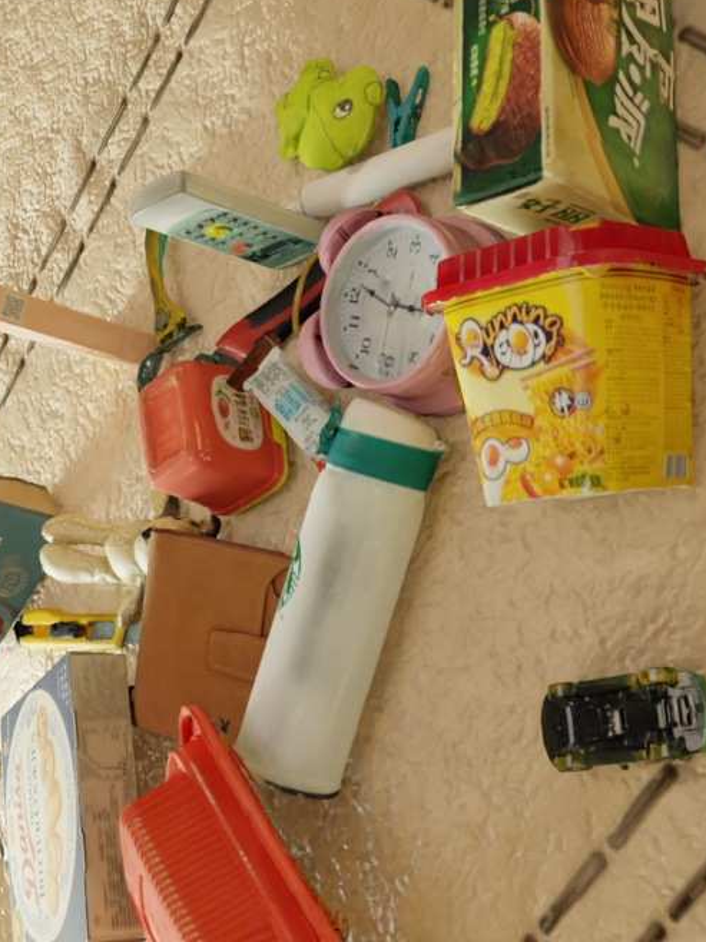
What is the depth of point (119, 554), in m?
0.893
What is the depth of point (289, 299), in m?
0.878
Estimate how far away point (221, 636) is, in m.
0.818
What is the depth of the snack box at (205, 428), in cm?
86.7
